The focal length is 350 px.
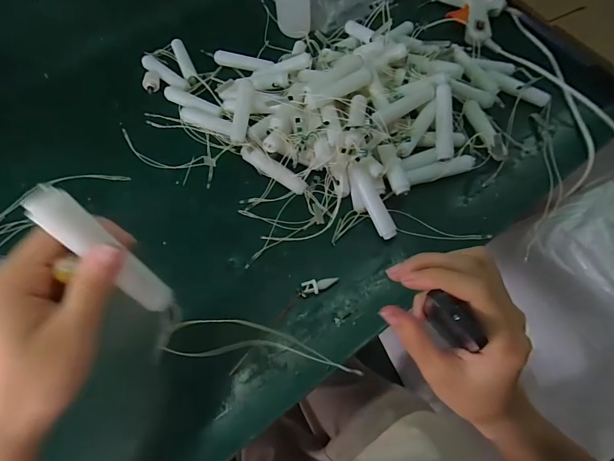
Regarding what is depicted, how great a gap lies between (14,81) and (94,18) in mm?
166

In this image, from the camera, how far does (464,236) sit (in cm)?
38.4

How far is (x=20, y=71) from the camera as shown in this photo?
0.516 metres

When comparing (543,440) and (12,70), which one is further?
(12,70)

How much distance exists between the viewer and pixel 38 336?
173 millimetres

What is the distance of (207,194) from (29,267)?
0.846 ft

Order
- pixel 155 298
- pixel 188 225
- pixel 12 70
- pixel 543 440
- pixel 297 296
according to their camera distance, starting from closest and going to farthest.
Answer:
pixel 155 298 < pixel 543 440 < pixel 297 296 < pixel 188 225 < pixel 12 70

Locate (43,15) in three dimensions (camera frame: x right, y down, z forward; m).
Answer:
(-0.434, -0.354, 0.581)

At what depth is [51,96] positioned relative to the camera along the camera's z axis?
50.6 centimetres

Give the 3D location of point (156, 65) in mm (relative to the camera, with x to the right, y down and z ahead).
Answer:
(-215, -235, 502)

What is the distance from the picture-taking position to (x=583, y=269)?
395mm

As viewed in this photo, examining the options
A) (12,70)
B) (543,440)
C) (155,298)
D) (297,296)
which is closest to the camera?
(155,298)

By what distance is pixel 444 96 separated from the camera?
0.398 meters

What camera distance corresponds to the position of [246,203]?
16.21 inches

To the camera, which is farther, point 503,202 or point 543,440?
point 503,202

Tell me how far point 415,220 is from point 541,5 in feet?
1.755

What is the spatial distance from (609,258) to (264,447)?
53.1cm

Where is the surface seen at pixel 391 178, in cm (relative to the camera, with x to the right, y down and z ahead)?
(9.2, -5.6, 38.3)

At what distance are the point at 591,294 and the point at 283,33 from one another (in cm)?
52.7

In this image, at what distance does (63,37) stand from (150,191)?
13.57 inches

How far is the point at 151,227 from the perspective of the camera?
0.406 m

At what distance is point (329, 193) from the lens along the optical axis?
0.401 metres
